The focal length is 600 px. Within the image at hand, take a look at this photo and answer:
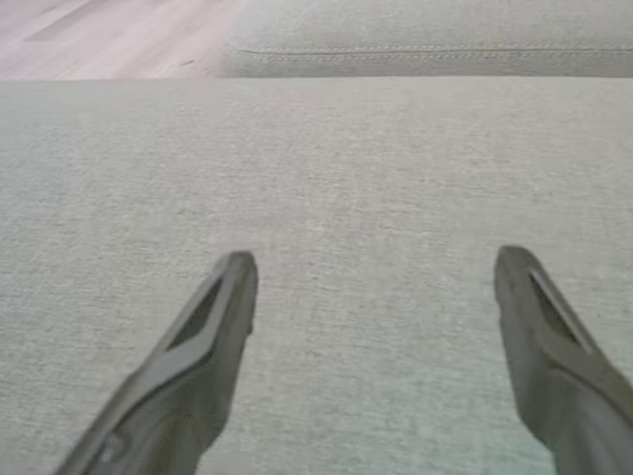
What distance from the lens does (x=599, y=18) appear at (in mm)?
485

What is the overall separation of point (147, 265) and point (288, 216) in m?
0.06

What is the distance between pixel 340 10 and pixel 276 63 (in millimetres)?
80

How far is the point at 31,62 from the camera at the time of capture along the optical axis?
158.9 cm

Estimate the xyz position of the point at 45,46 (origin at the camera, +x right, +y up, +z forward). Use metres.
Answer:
(-0.741, 0.525, 1.674)

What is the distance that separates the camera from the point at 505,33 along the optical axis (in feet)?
1.63

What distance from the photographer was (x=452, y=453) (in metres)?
0.15

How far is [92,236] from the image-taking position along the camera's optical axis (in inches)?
9.73

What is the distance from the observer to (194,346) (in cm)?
8.9

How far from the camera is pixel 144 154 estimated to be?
301 mm

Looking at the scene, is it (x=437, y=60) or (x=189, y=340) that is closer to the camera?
(x=189, y=340)

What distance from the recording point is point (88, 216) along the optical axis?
261 mm

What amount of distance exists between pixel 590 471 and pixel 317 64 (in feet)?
1.66

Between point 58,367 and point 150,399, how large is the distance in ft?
0.43

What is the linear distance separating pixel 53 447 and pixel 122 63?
148.1cm

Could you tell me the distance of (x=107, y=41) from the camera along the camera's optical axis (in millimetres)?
1655

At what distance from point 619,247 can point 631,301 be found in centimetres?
2.7

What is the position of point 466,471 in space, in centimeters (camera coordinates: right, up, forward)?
(3.8, -6.0, 15.1)

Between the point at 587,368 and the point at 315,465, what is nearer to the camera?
the point at 587,368

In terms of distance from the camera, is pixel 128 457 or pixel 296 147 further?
pixel 296 147

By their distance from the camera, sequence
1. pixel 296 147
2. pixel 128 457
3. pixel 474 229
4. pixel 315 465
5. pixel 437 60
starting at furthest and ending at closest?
1. pixel 437 60
2. pixel 296 147
3. pixel 474 229
4. pixel 315 465
5. pixel 128 457

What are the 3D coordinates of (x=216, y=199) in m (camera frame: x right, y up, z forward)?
(-0.042, 0.016, 0.257)

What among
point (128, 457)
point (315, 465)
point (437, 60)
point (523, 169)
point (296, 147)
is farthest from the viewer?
point (437, 60)
